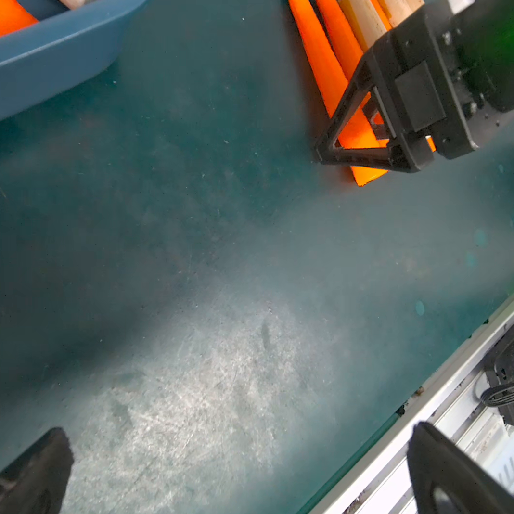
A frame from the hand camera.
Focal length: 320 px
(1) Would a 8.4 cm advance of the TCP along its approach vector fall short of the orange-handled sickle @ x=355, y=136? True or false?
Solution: True.
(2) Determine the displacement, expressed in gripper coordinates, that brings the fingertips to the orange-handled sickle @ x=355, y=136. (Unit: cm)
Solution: 9 cm to the right / 6 cm up / 19 cm forward.
